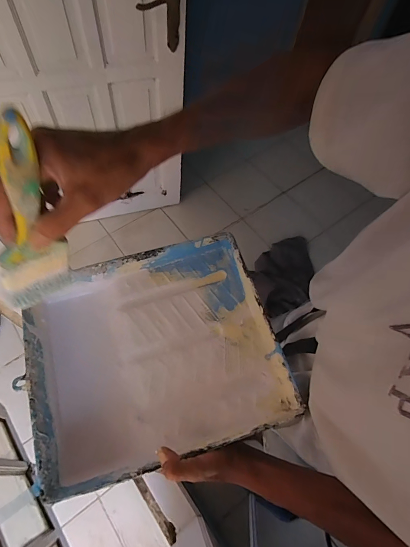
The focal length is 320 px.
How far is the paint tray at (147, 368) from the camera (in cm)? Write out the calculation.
Opposite edges: (33, 487), (298, 393)
Actual span ≈ 42.0 cm
Span in the image = √((298 − 33)² + (487 − 393)²) = 281 px
Depth = focal length × actual span / span in the image = 320 × 42.0 / 281 = 47.8 cm
